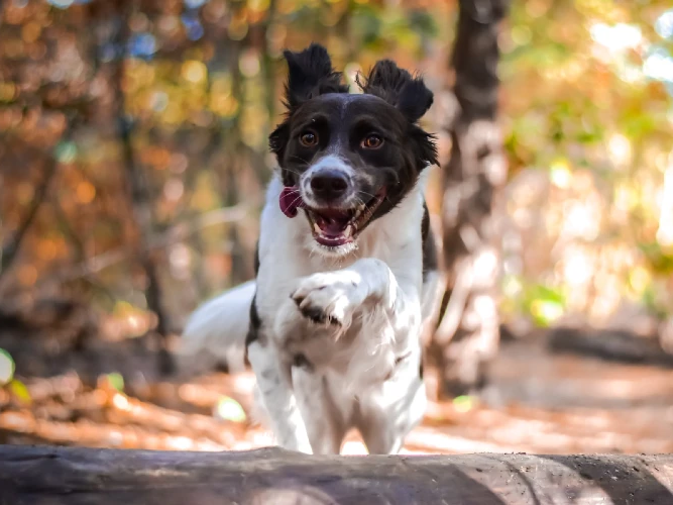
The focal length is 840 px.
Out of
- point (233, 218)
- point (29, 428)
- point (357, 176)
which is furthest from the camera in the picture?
point (233, 218)

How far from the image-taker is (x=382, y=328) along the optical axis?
351cm

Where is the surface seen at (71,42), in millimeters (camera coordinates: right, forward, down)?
(-2609, 8297, -2059)

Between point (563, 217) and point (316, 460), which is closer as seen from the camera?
point (316, 460)

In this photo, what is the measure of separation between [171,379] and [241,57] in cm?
368

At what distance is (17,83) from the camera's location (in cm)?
692

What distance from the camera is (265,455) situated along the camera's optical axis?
2226 millimetres

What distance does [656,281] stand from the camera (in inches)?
491

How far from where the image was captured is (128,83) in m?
8.99

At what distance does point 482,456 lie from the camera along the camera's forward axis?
2421 millimetres

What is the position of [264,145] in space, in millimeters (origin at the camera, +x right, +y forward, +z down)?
(-779, 9140, -1158)

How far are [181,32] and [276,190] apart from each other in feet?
16.8

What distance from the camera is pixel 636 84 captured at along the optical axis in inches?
425

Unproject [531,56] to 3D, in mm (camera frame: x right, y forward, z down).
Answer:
(2155, 9245, -2171)

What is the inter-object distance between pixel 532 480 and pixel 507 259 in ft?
50.3

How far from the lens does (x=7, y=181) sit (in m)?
10.8

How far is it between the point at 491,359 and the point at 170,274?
25.6ft

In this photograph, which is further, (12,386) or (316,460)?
(12,386)

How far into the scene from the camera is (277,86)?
1104 cm

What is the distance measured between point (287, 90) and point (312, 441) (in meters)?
1.70

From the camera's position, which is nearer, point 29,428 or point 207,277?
point 29,428

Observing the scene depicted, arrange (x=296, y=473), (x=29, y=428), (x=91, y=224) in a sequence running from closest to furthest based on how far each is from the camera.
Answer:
(x=296, y=473) → (x=29, y=428) → (x=91, y=224)

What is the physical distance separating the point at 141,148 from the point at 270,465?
10018mm
